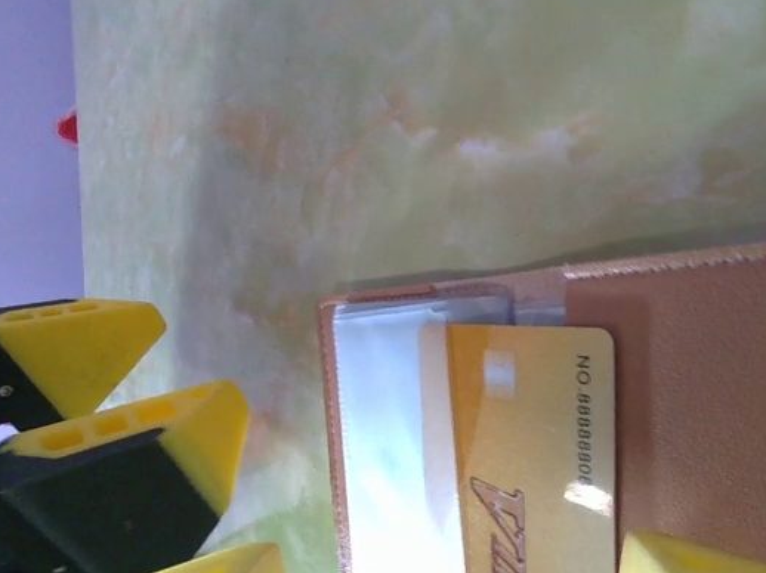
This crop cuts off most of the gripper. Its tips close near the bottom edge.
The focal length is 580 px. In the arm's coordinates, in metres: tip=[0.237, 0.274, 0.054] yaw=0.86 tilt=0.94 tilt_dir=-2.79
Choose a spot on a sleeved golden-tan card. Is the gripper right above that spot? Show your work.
Sleeved golden-tan card: at (530, 434)
Spot straight below the gripper: (584, 515)
Offset right in the picture ≈ -0.012 m
Offset up in the picture ≈ 0.014 m
Picture right, in the arm's axes = (cos(yaw), sin(yaw)) = (cos(0.86), sin(0.86)) = (0.652, 0.758)
Picture up, in the arm's axes = (-sin(yaw), cos(yaw)) = (-0.758, 0.652)
Move = offset right · picture right + offset up · picture up = -0.012 · (0.652, 0.758) + 0.014 · (-0.758, 0.652) = (-0.018, 0.000) m
Goal = tip + move = (0.237, 0.274) + (-0.018, 0.000) = (0.219, 0.274) m
Length of the move = √((-0.018)² + 0.000²) = 0.018 m
Lined up (within 0.02 m)? 0.018 < 0.02, so yes
